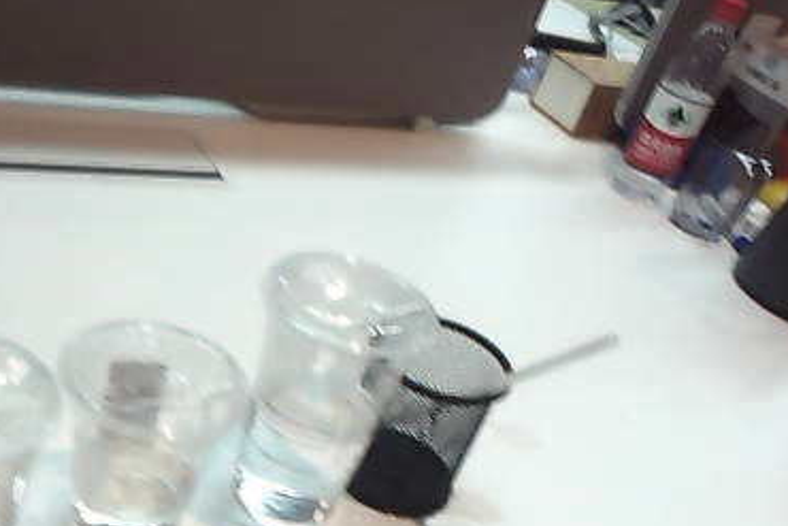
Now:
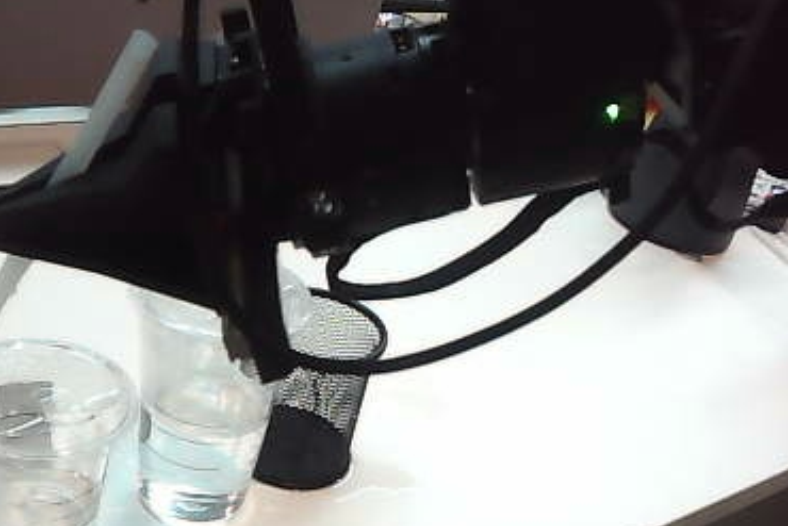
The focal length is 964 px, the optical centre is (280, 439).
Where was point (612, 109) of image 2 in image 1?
moved
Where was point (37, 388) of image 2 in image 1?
[155, 370]
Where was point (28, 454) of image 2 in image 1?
[136, 432]
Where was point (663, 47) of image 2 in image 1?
moved
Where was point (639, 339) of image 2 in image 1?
[747, 411]
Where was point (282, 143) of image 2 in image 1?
moved
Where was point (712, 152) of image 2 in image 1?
moved
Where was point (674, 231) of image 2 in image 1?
out of view
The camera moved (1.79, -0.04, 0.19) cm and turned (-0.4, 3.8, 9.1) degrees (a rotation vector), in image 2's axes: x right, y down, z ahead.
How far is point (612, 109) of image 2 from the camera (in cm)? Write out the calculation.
Match in image 1: it moved, so can't triangulate
Depth ≈ 27.6 cm
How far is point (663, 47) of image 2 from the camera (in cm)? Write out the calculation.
Match in image 1: it moved, so can't triangulate
Depth ≈ 27.0 cm
